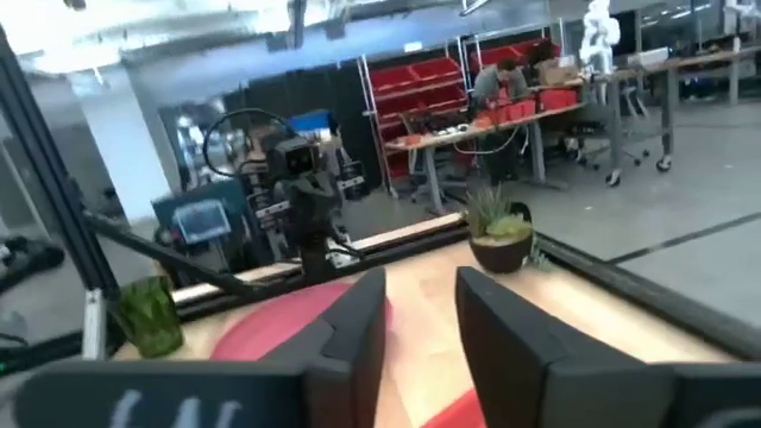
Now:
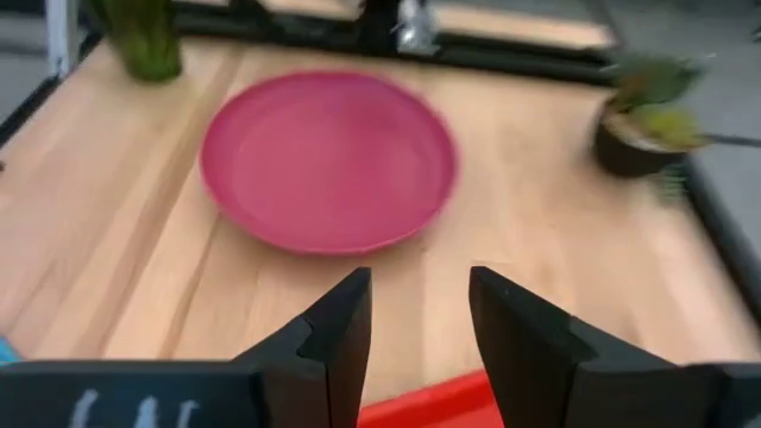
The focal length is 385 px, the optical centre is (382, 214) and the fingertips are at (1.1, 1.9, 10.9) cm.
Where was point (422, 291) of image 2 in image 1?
[396, 388]
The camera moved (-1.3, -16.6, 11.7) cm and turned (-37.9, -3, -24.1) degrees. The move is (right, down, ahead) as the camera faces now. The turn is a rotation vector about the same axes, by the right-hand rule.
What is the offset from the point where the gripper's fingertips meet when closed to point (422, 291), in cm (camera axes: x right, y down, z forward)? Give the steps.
In image 1: (396, 388)
Lens distortion: small
With the camera's turn undone = (396, 388) rotated by (37.9, 3, 24.1) degrees = (400, 124)
Disparity in y = 124 − 291 = -167 px
Pixels from centre = 124 − 214 = -90 px
Depth = (focal length × move down − pixels from centre × move ahead) ÷ disparity = (385 × (-16.6) − (-90) × 11.7) ÷ (-167) = (-6391 − (-1053)) ÷ (-167) = -5338 ÷ (-167) = 32.0 cm
Right of the camera = (x − centre x) × depth ÷ focal length = (422 − 382) × 32.0 ÷ 385 = 3.3 cm
Down from the camera = (y − centre y) × depth ÷ focal length = (291 − 214) × 32.0 ÷ 385 = 6.4 cm
From the fingertips = (right, down, depth) − fingertips = (3.3, 6.4, 32.0) − (1.1, 1.9, 10.9) = (2.2, 4.5, 21.1) cm
If I closed now, would that point be between the fingertips? no
